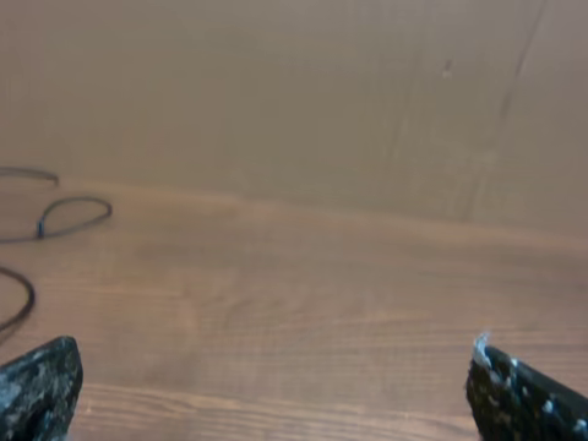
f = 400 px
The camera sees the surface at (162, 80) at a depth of 0.548m.
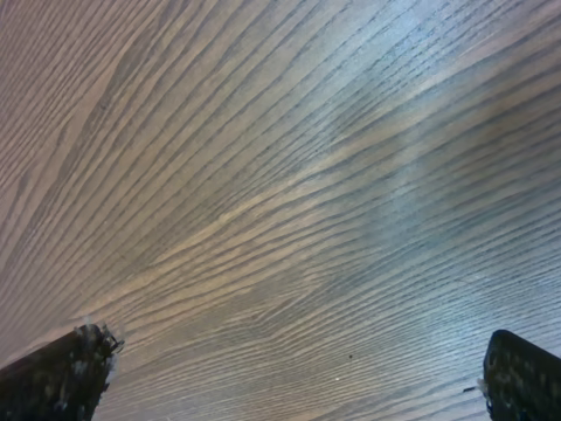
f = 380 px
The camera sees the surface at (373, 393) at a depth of 0.260m.
